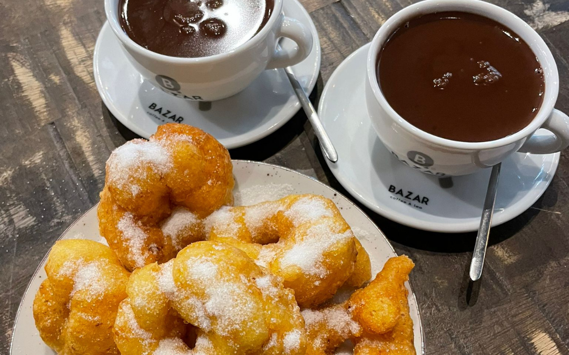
**Let me know the length of the golden fried pastry near 296,243. Use centimeters.**
Looks like 9.3 cm.

**Let me know the length of the white saucer near 388,172. Use centimeters.**
Looks like 14.4 cm.

**The thick chocolate drink near 460,77 width, in centimeters?**
Just about 9.8 cm.

**which is nearer, the golden fried pastry near 296,243 or the white saucer near 388,172**
Pretty sure it's the golden fried pastry.

